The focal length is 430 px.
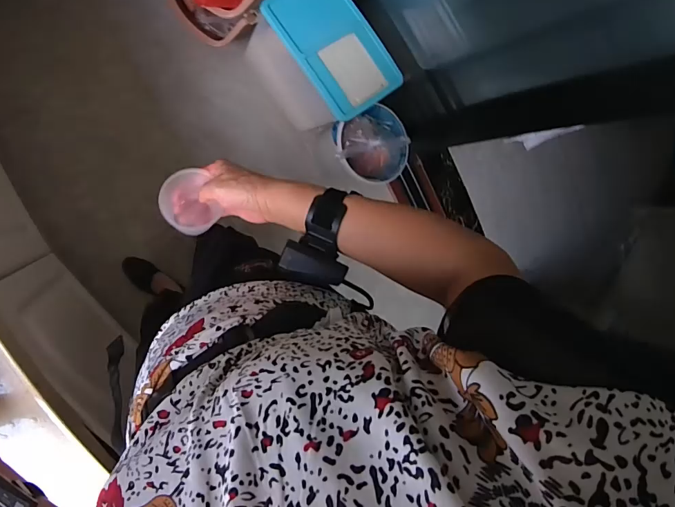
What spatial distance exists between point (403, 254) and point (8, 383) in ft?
1.84

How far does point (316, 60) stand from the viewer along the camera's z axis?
40.88 inches

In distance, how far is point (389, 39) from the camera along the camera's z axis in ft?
3.92

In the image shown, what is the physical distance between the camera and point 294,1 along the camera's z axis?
1.01 m

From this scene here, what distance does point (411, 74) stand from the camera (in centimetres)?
123.7

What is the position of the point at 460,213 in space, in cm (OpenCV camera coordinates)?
(52.7, -16.3, 175.5)

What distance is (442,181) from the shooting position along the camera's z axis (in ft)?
5.54

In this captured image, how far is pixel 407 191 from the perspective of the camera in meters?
1.56

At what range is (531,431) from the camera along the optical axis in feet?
0.47

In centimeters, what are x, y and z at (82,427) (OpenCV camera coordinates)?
(-37.8, 28.1, 53.3)

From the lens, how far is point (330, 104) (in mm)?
1087

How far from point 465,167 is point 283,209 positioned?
1.48 meters

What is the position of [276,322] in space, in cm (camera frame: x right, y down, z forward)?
(-5.4, 6.2, 37.8)

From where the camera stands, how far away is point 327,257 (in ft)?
1.47
